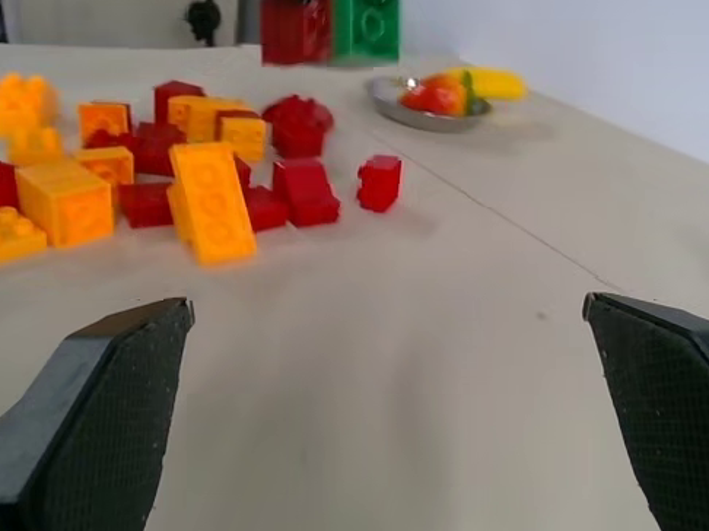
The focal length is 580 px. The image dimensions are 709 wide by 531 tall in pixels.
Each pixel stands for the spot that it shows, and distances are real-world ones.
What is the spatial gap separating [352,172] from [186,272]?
19.3 centimetres

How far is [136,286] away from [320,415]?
123 mm

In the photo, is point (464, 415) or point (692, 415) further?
point (464, 415)

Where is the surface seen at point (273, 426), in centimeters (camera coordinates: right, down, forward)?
(-3.1, 6.2, 22.3)

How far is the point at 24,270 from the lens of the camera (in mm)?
288

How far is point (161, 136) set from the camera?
414 mm

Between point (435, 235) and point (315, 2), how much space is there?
0.170 metres

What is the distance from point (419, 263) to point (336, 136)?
0.219 m

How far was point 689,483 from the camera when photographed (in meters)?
0.072

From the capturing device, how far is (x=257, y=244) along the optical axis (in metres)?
0.343

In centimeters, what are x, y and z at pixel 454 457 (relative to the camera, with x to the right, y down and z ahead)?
(3.9, 7.4, 22.1)

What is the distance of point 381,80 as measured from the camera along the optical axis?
66.4 cm

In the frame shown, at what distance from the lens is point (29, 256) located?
0.981ft

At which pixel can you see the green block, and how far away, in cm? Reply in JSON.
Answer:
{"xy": [366, 24], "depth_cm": 28.5}

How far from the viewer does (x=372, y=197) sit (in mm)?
406

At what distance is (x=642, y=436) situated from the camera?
3.27 inches

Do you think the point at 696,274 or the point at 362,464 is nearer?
the point at 362,464

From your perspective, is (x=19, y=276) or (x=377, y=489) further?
(x=19, y=276)
